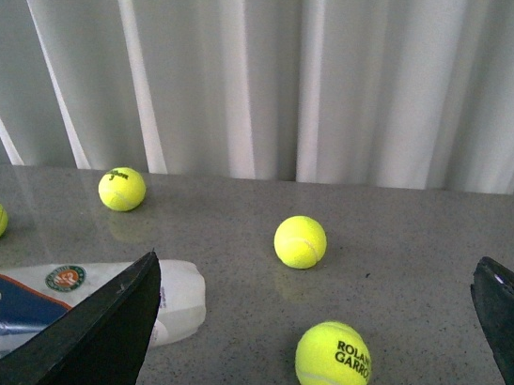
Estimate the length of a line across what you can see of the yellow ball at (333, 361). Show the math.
Actual span ~ 6.3 cm
Edge pixels: (295, 361), (370, 361)
Span in pixels = 370 - 295 = 75 px
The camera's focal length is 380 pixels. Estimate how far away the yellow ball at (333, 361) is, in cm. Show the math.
Depth = focal length * actual span / span in pixels = 380 * 6.3 / 75 = 31.9 cm
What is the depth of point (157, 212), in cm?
59.5
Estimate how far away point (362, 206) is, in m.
0.624
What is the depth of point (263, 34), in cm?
55.4
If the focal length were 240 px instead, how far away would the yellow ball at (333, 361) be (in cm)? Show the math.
Depth = focal length * actual span / span in pixels = 240 * 6.3 / 75 = 20.2 cm
